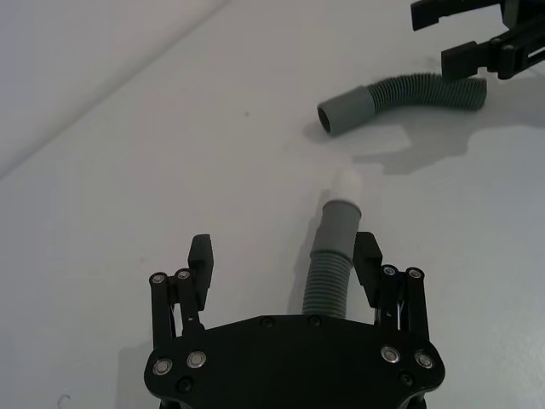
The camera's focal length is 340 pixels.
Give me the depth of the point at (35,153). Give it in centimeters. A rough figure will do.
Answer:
27
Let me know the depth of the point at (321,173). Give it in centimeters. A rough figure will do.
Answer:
25
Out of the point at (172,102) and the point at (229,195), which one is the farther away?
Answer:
point at (172,102)
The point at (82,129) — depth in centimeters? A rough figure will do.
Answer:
29
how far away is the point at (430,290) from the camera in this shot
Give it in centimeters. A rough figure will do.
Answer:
19
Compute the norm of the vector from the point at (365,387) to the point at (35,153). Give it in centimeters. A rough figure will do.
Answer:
30
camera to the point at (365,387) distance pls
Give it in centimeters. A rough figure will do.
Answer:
9
